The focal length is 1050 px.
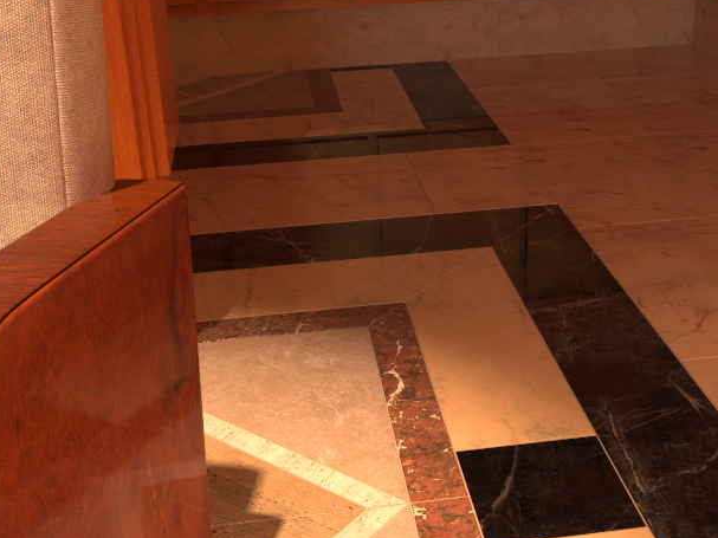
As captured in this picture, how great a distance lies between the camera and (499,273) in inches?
92.9

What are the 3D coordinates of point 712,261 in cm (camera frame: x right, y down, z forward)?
(81, -2, 236)

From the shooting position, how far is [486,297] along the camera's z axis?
2257mm

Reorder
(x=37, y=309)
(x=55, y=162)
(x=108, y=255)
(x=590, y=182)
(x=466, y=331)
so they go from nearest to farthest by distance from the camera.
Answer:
(x=37, y=309) → (x=108, y=255) → (x=55, y=162) → (x=466, y=331) → (x=590, y=182)

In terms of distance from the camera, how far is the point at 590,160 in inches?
119

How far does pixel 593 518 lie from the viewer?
1.58m

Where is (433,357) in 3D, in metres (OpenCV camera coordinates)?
(0.14, 0.17, 2.04)

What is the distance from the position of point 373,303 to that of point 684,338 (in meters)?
0.65

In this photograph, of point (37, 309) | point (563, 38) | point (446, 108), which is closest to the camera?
point (37, 309)

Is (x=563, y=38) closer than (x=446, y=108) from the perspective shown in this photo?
No

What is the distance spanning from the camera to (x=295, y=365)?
6.68 feet

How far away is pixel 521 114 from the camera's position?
11.3ft

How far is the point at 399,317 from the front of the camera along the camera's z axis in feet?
7.20

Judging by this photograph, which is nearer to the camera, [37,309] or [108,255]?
[37,309]

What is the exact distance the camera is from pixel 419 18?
4.08 metres

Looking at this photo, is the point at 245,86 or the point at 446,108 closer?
the point at 446,108

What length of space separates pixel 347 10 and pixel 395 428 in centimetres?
256

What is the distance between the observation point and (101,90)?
1.28 meters

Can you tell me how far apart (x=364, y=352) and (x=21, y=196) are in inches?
37.4

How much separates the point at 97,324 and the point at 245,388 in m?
0.86

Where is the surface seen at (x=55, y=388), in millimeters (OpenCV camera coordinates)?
(-298, 116, 1052)

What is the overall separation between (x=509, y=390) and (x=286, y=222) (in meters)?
0.96

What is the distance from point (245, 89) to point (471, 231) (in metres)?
1.59
